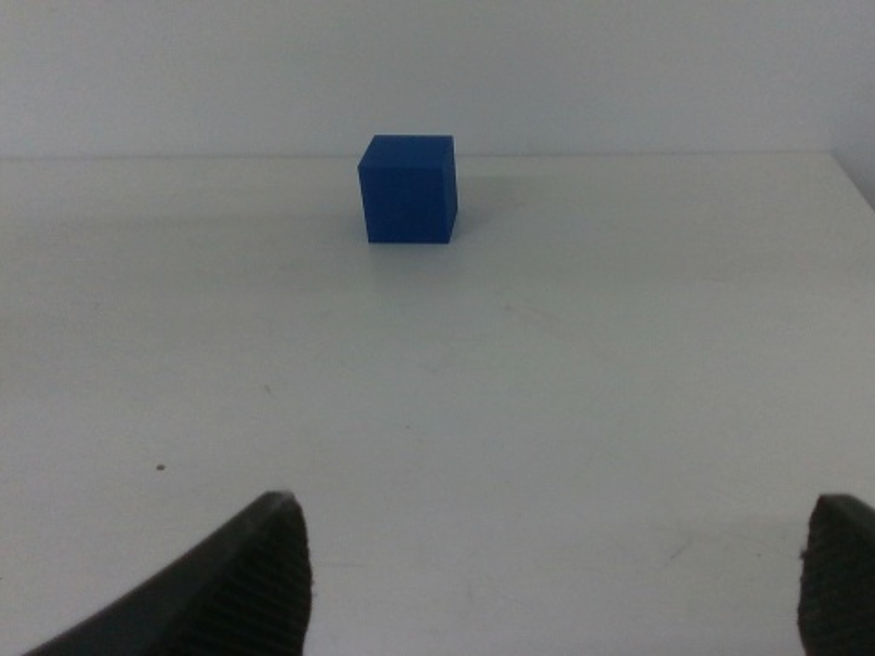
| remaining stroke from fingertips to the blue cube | 39.5 centimetres |
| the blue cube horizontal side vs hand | left |
